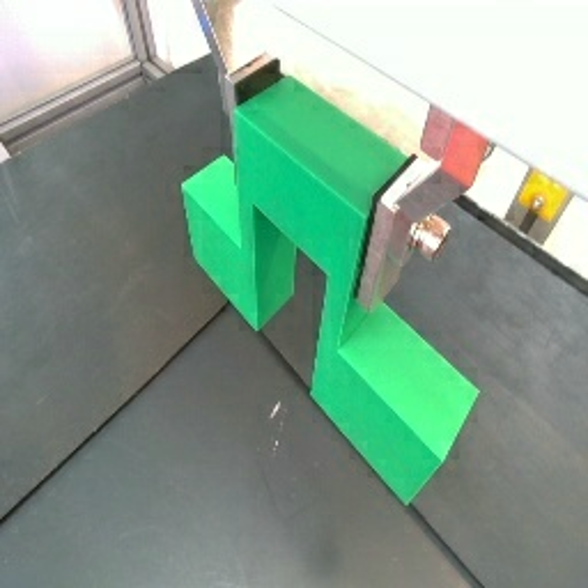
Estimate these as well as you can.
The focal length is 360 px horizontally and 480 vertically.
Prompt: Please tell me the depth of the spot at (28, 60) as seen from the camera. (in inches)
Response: It's roughly 26.3 inches from the lens.

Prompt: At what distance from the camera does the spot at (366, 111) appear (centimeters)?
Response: 48.1 centimeters.

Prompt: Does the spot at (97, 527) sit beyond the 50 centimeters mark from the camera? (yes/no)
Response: no

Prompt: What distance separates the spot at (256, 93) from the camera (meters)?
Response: Close to 0.147 meters.

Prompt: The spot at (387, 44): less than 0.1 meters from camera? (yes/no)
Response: yes

